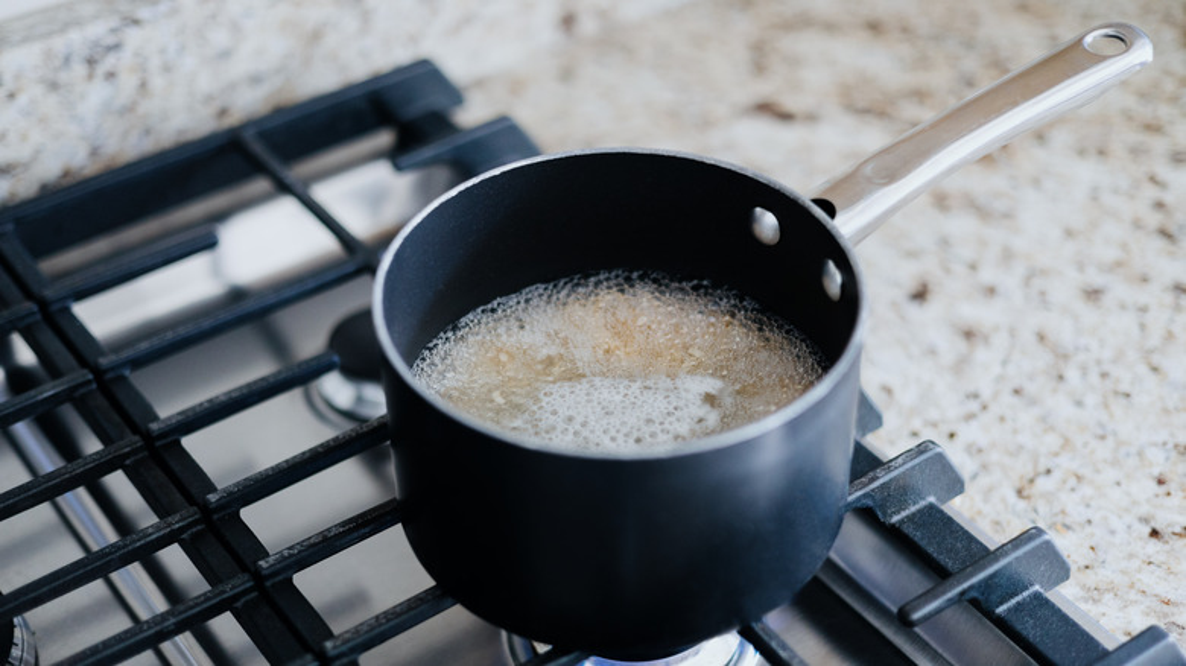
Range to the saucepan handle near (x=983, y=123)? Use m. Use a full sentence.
Looking through the camera, the saucepan handle near (x=983, y=123) is about 0.739 m away.
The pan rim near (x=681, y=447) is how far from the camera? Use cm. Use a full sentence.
Relative to the camera, the pan rim near (x=681, y=447) sits at a depth of 58.5 cm.
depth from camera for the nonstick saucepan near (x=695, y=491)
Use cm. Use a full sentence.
In camera coordinates, the nonstick saucepan near (x=695, y=491) has a depth of 59.4 cm.
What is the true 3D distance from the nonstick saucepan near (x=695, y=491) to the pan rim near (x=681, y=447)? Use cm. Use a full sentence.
From the nonstick saucepan near (x=695, y=491) to the pan rim near (x=681, y=447) it is 1.8 cm.
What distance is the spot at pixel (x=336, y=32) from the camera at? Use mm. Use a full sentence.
The spot at pixel (x=336, y=32) appears at a camera distance of 965 mm.
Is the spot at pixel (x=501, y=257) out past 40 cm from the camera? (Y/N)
Y
